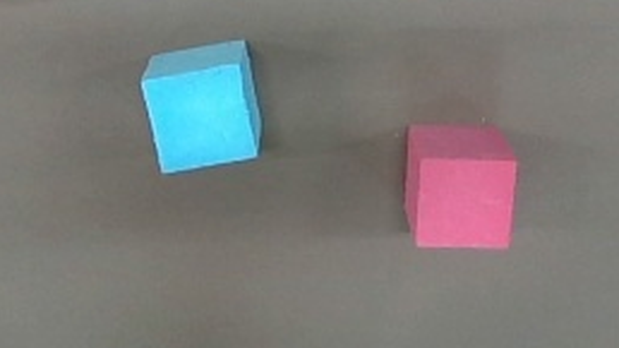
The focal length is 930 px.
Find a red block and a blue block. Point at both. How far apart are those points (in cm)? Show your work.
Red block: at (461, 166), depth ≈ 55.8 cm
Blue block: at (200, 94), depth ≈ 54.5 cm
Difference in the image plane ≈ 16.1 cm
Depth difference = 55.8 - 54.5 = 1.3 cm
Total distance = sqrt(difference in the image plane^2 + depth difference^2) = sqrt(16.1^2 + 1.3^2) = 16.2 cm
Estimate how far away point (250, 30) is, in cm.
59.7
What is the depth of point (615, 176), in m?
0.627
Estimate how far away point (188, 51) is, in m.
0.590
